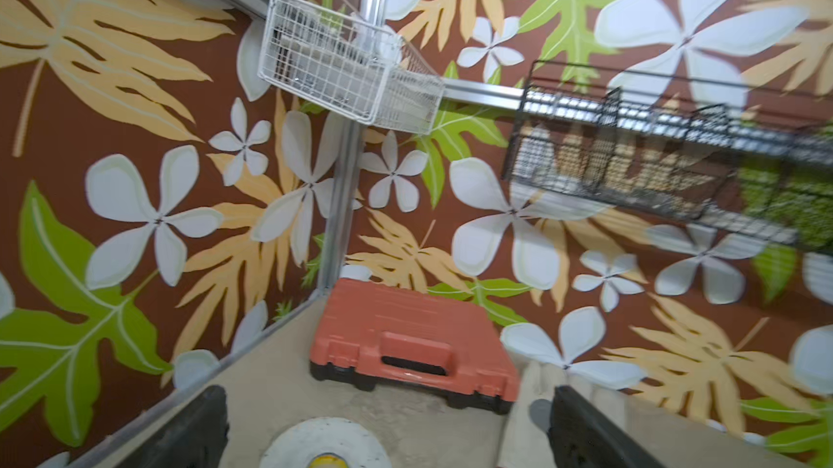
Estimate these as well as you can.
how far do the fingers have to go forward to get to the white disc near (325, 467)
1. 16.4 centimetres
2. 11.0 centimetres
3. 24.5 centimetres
2
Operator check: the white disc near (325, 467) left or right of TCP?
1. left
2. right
1
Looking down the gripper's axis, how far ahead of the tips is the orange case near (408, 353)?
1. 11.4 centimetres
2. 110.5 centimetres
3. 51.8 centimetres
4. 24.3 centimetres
4
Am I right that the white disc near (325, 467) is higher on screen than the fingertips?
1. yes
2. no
2
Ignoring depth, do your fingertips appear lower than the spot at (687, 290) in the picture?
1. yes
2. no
1
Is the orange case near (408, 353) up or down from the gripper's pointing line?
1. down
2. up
1
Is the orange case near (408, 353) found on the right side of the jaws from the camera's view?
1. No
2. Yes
2
